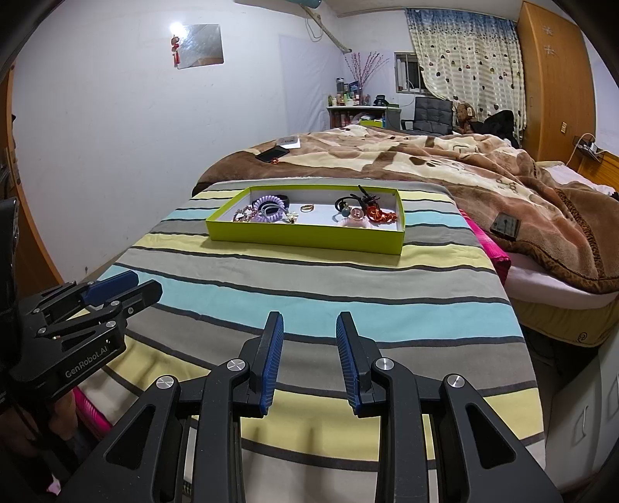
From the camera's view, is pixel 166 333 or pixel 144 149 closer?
pixel 166 333

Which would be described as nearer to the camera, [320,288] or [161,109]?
[320,288]

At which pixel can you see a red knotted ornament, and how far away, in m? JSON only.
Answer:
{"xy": [381, 215], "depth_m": 0.334}

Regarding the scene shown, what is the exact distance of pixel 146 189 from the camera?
4.103 feet

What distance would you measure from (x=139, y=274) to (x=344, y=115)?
2.783 meters

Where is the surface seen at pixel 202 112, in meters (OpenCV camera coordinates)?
(-0.752, -1.051, 1.335)

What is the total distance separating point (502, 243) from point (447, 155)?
730 millimetres

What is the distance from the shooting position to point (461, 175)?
670 millimetres

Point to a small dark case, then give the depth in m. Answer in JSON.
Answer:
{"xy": [505, 226], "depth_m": 0.450}

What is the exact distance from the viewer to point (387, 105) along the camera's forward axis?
2.115 meters

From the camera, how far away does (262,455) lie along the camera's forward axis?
0.113m

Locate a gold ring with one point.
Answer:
(308, 208)

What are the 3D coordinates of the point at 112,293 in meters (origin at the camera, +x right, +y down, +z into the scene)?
(-0.168, 0.029, 0.152)

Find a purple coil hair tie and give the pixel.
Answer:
(267,209)

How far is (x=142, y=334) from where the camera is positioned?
0.197 m

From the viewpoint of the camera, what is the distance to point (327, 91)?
221.7cm

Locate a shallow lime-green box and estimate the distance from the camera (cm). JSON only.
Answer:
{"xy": [302, 236], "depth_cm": 29.5}

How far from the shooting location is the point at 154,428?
0.043 meters

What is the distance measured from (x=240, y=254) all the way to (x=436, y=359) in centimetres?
25.6

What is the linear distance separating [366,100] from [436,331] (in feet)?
9.778

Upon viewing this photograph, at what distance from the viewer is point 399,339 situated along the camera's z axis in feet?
0.596

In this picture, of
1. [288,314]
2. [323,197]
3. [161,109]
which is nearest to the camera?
[288,314]
